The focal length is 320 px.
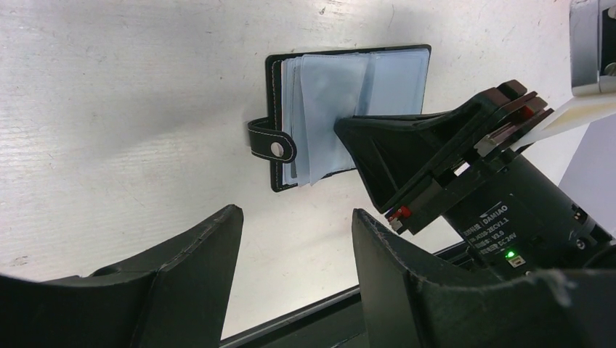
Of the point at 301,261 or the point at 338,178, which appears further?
the point at 301,261

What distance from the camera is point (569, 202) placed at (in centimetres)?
16.1

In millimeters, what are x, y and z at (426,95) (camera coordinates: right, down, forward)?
(117, -81, 305)

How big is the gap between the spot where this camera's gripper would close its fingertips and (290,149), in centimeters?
5.7

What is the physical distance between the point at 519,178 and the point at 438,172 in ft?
0.133

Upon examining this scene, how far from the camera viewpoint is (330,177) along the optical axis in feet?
0.929

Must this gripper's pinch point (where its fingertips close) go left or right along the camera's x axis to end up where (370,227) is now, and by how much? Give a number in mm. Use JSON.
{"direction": "right", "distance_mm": 28}

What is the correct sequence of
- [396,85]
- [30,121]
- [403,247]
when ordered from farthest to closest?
[396,85] > [30,121] > [403,247]

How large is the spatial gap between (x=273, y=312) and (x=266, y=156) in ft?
0.625

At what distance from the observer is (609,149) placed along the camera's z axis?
58.1 centimetres

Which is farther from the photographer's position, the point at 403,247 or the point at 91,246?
the point at 91,246

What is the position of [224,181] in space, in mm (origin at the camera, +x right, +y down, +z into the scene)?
(-60, 3, 228)

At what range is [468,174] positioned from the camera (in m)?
0.158

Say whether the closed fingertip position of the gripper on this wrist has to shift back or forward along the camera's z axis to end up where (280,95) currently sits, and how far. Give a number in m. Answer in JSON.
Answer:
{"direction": "forward", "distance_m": 0.066}

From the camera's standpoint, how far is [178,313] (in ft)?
0.258

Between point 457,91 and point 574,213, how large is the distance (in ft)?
0.669

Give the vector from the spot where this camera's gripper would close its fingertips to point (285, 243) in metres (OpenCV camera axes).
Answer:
(-0.014, 0.044, 0.139)

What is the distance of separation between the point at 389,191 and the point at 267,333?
0.215 metres

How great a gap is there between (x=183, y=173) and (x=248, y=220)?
69 mm

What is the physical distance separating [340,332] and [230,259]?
33.7 cm

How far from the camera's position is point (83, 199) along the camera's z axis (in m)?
0.183

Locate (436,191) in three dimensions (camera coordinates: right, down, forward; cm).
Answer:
(7.3, 0.8, 17.7)

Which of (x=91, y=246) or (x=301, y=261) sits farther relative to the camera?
(x=301, y=261)

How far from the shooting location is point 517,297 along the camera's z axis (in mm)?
37

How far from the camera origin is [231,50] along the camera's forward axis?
19.2 centimetres

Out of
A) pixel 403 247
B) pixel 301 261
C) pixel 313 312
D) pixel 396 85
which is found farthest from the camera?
pixel 313 312

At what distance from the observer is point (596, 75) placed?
4.94 inches
